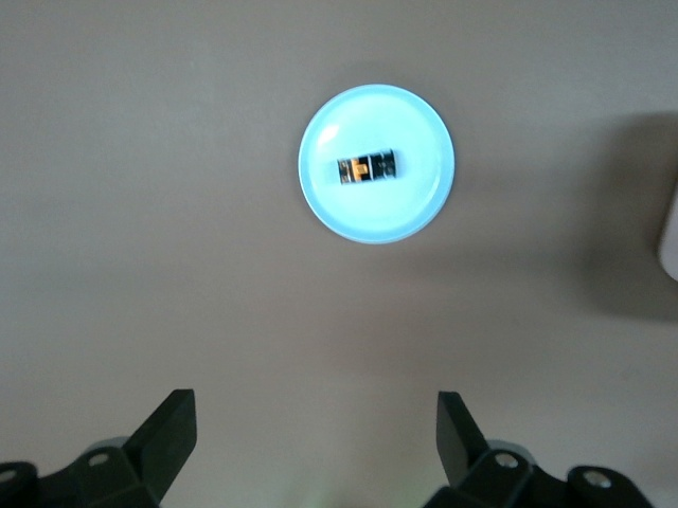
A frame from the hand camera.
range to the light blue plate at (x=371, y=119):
487 millimetres
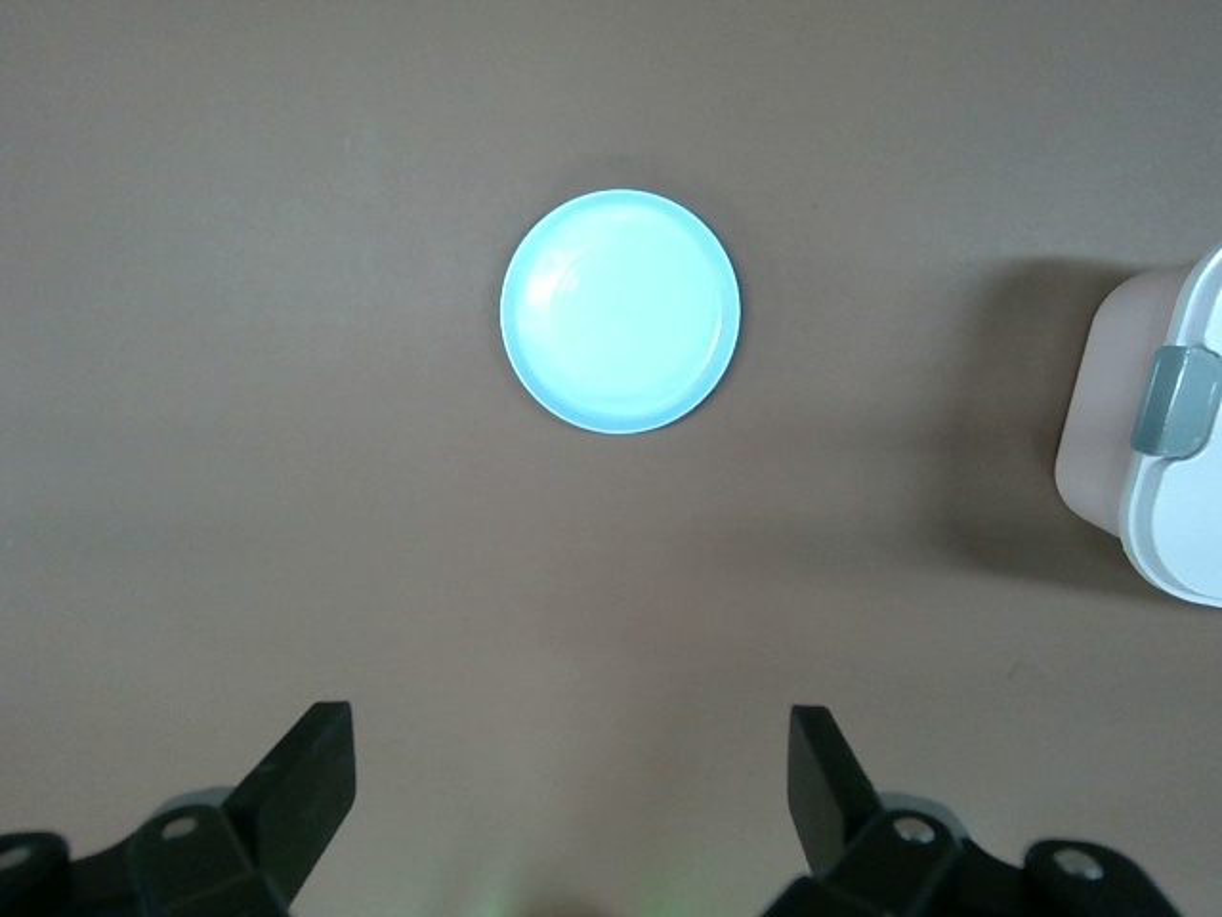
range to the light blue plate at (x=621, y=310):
583 millimetres
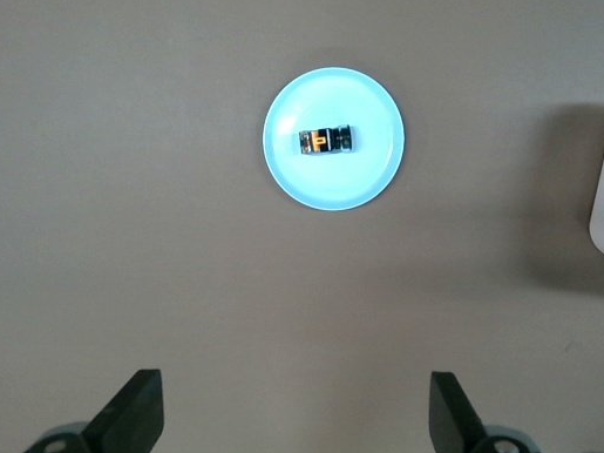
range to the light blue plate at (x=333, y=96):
600 millimetres
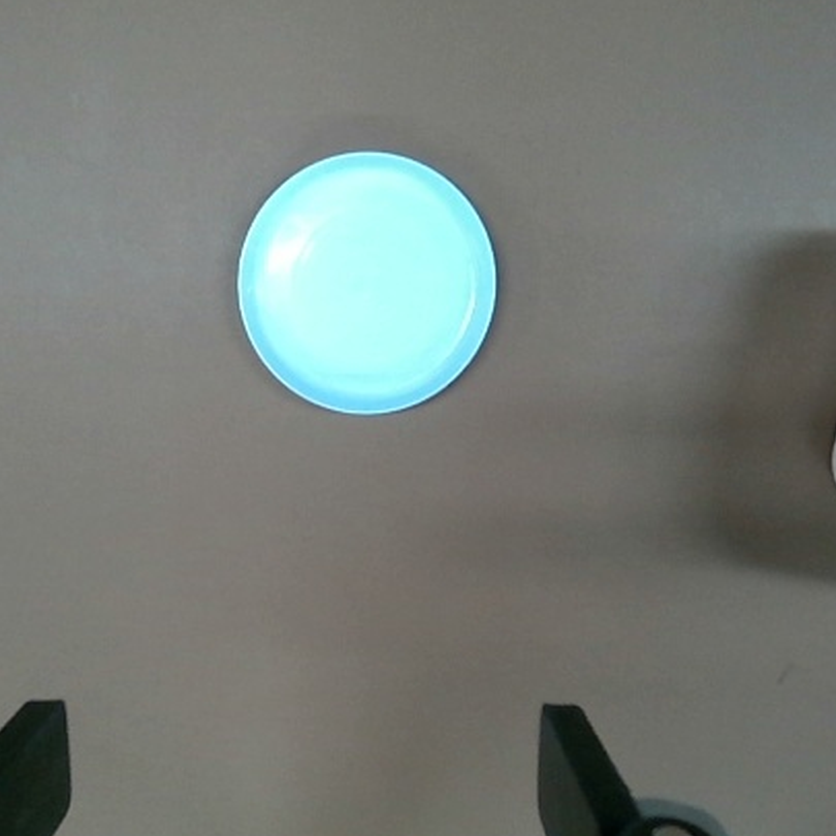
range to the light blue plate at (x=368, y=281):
586 millimetres
